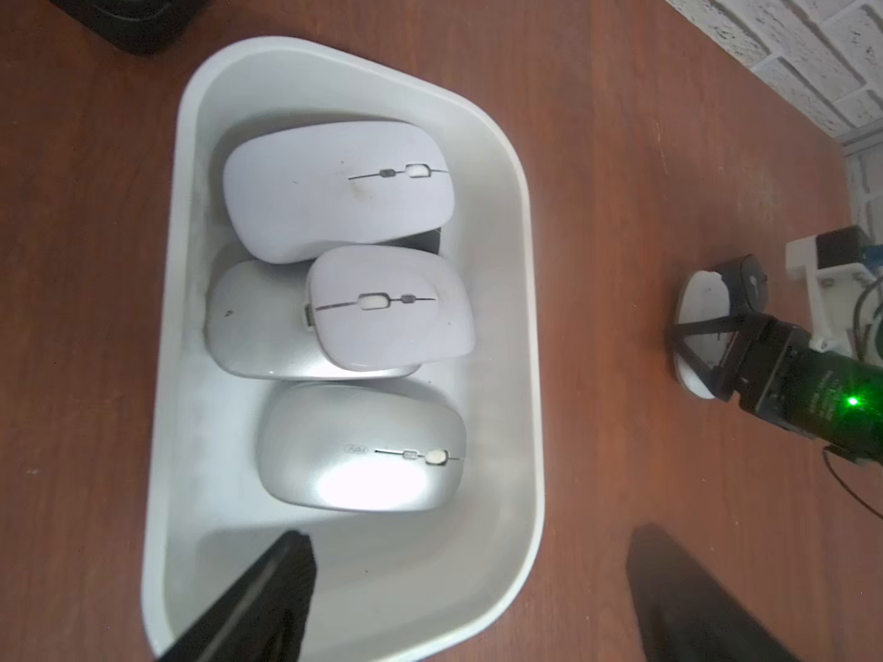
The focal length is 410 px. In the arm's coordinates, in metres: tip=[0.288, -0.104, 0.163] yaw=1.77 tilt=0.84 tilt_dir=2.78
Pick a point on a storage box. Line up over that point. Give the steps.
Storage box: at (524, 286)
Going straight down, the gripper lands at: (345, 467)
Offset right in the image ≈ 0.081 m
Offset up in the image ≈ 0.086 m
Image right, in the arm's axes = (cos(yaw), sin(yaw)) = (cos(1.77), sin(1.77)) = (-0.198, 0.980)
Image up, in the arm's axes = (-sin(yaw), cos(yaw)) = (-0.980, -0.198)
Move = offset right × image right + offset up × image up = 0.081 × (-0.198, 0.980) + 0.086 × (-0.980, -0.198) = (-0.100, 0.062) m
Target = tip + move = (0.288, -0.104) + (-0.100, 0.062) = (0.188, -0.042) m
Distance to move = √((-0.100)² + 0.062²) = 0.118 m
Lined up before moving (within 0.02 m)? 0.118 ≥ 0.02, so no
